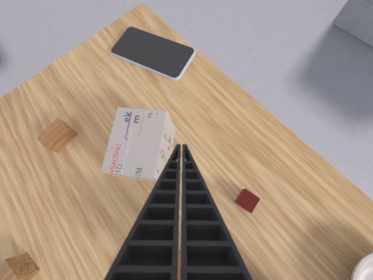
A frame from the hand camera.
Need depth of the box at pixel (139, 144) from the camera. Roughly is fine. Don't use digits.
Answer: Twenty-two centimetres
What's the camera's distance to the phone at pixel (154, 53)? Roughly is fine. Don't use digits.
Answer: Thirty-three centimetres
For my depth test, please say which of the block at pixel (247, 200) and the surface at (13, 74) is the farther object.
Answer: The surface at (13, 74)
